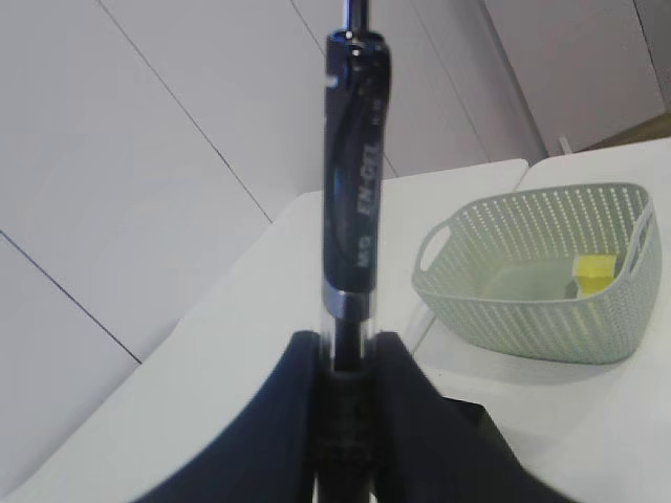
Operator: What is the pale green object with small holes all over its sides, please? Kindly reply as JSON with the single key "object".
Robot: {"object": "basket"}
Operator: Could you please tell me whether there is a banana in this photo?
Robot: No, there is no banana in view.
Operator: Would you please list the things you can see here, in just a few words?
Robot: Black pen, dark gripper, perforated basket, small yellow object, white surface
Operator: Compared with pixel column 430, row 60, is pixel column 592, row 365 farther from the camera?
Robot: nope
Operator: How far off is the pen at column 353, row 200 from whoever took this picture?
Robot: 8.9 cm
